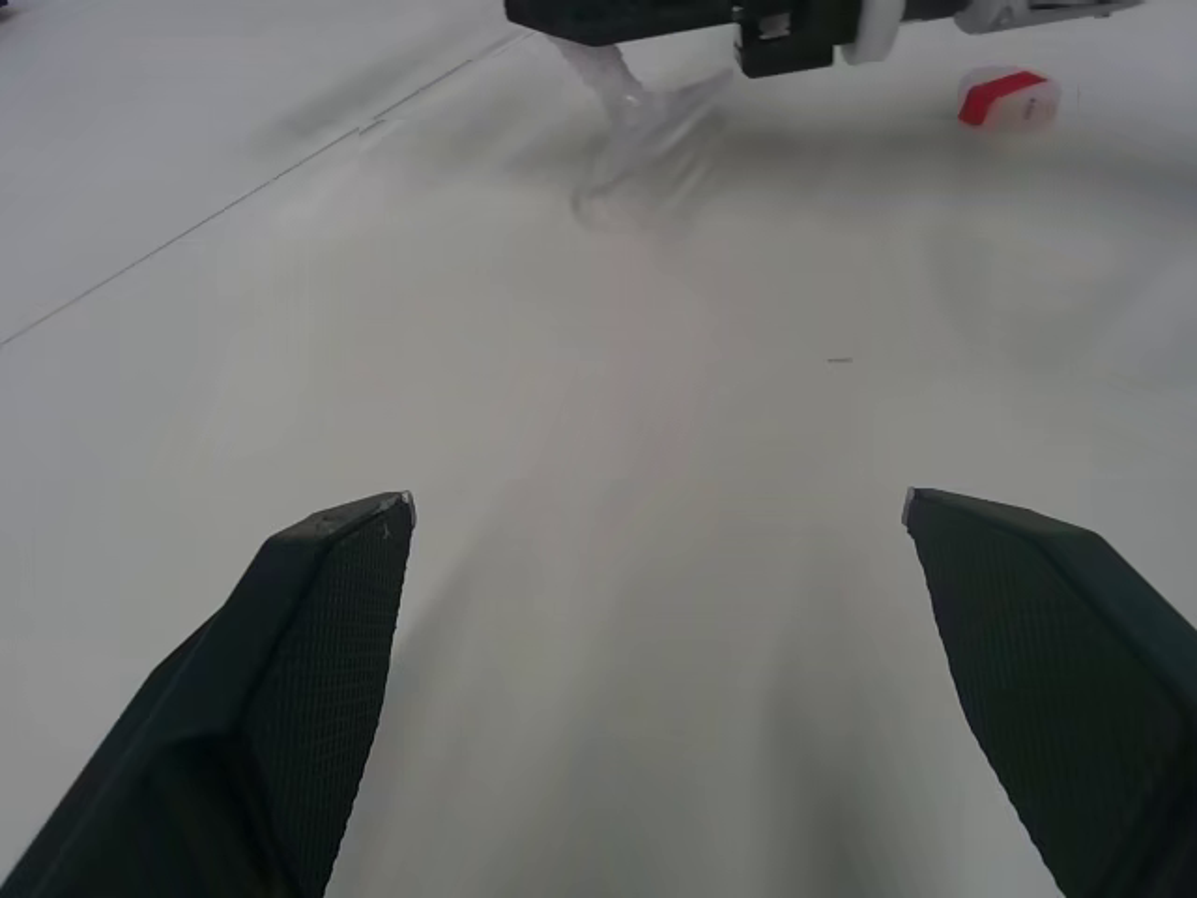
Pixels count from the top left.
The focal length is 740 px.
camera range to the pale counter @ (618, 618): 6 inches
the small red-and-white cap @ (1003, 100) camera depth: 12 inches
